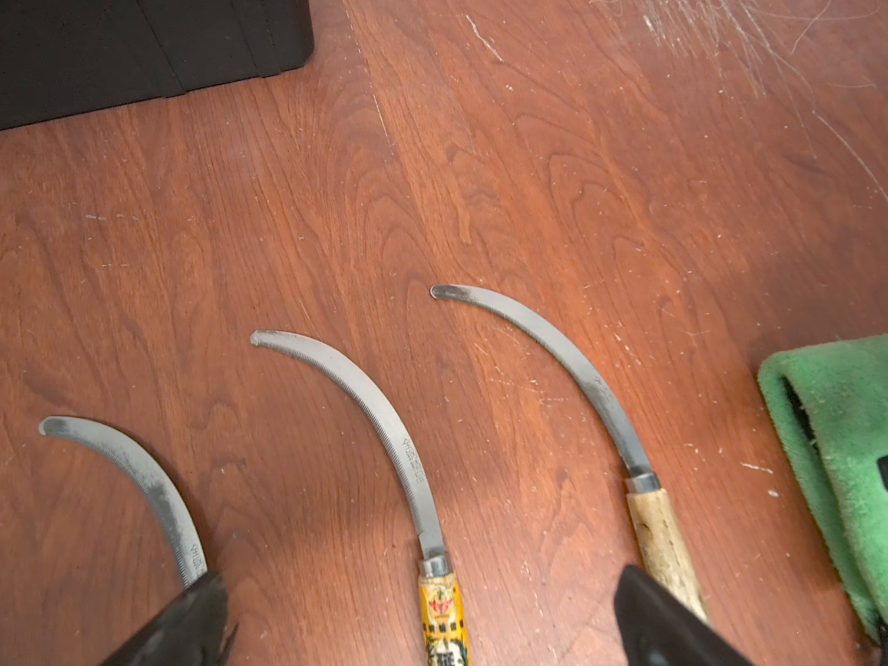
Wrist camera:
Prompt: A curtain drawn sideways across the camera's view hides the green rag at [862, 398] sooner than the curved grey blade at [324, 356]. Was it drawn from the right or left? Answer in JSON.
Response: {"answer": "right"}

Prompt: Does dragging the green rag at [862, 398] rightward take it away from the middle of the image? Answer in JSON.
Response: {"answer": "yes"}

